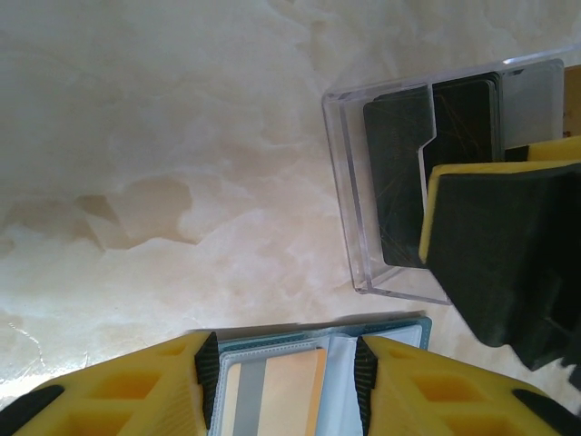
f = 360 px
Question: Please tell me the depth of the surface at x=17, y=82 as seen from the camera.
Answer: approximately 11.0 cm

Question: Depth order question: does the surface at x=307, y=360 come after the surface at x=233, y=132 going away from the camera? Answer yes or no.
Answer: yes

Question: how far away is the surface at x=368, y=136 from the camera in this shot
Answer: approximately 18.4 cm

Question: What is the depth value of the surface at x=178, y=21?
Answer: approximately 13.1 cm

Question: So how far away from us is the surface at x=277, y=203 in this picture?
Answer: approximately 16.4 cm

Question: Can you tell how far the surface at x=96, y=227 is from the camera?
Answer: approximately 12.7 cm

